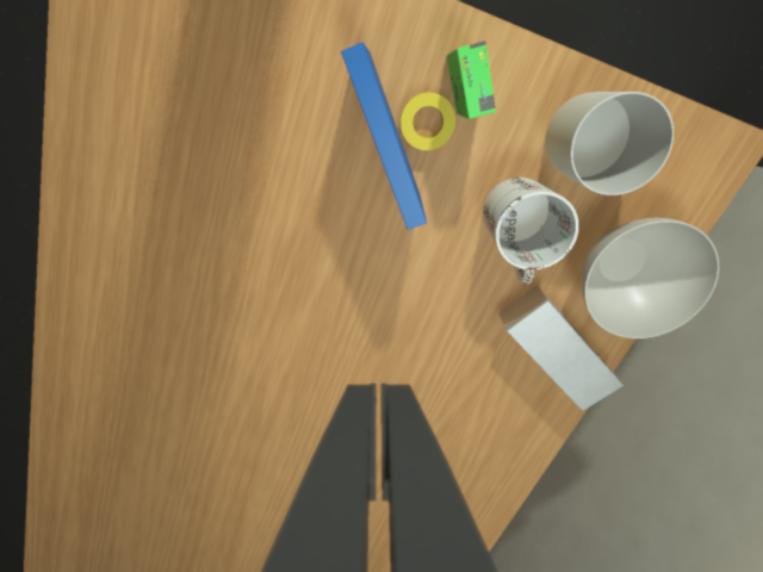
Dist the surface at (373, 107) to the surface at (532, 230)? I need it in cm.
25.4 centimetres
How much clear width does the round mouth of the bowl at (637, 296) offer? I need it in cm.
13.4 centimetres
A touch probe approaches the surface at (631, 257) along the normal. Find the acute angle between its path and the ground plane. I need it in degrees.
90 deg
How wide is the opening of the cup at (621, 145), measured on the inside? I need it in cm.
8.8 centimetres
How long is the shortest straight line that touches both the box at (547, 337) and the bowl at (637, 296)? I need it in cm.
2.7 centimetres
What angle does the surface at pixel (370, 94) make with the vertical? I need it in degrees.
90 deg
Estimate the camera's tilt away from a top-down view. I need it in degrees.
24 deg
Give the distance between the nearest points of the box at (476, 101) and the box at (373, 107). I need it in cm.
6.5 centimetres
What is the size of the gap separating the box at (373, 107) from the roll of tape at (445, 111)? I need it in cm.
0.4 centimetres
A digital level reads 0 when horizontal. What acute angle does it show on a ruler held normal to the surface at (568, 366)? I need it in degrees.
90 deg
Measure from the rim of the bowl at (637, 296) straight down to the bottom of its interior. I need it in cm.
6.6 centimetres
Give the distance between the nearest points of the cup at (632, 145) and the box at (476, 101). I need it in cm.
7.6 centimetres
